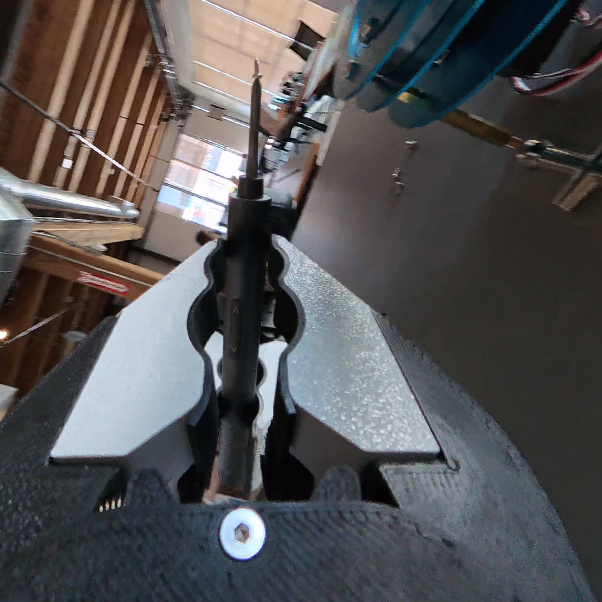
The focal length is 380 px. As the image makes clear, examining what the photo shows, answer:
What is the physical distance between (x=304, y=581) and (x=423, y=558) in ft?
0.051

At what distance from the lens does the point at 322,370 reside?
8.2 centimetres

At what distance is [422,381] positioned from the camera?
8.3cm

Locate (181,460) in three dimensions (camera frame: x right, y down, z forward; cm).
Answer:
(-2.3, 3.0, 7.2)

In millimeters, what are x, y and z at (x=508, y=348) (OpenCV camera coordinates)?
(66, 14, 135)

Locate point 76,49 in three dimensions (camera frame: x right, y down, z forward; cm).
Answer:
(-240.5, -270.7, 350.2)

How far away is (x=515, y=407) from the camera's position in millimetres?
127

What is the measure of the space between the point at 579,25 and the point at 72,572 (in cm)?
21.6

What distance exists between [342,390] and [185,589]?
0.042 meters

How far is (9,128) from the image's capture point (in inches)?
129.80

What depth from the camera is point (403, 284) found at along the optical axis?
0.674 feet

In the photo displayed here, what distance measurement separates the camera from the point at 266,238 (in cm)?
13.9

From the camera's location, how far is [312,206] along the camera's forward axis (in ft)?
1.431

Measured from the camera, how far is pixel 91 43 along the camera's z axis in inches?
154.70

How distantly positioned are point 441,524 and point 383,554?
0.041 ft

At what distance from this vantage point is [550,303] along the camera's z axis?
0.127 metres
